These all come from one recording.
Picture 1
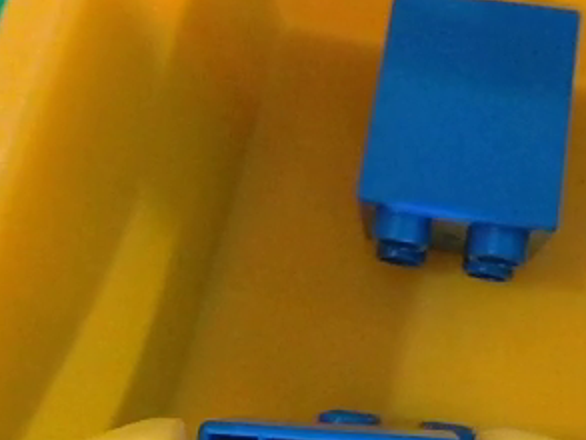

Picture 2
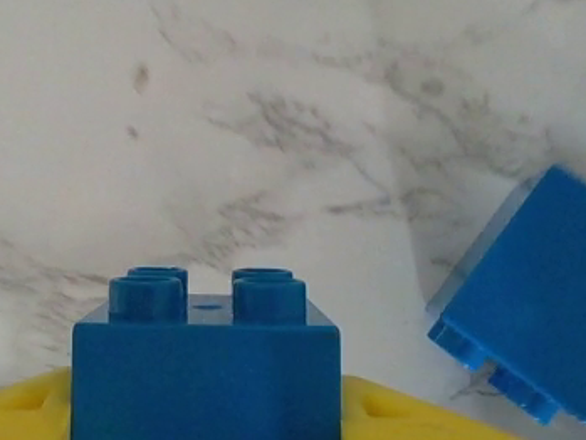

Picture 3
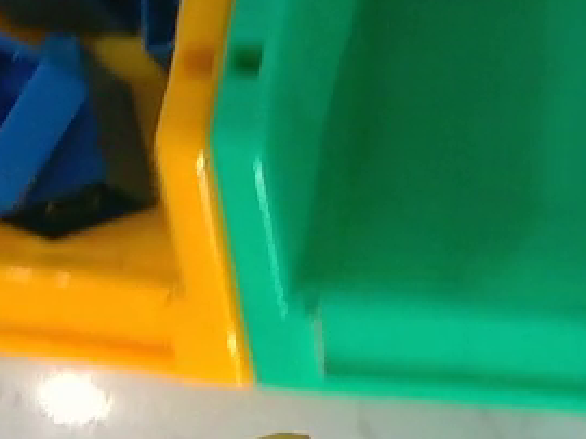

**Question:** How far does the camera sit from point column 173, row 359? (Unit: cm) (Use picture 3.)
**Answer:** 19.5

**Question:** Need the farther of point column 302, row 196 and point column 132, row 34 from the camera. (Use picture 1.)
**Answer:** point column 302, row 196

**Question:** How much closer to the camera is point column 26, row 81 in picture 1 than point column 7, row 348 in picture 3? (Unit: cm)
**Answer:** 12.2

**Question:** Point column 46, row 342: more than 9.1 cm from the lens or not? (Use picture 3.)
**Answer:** Yes

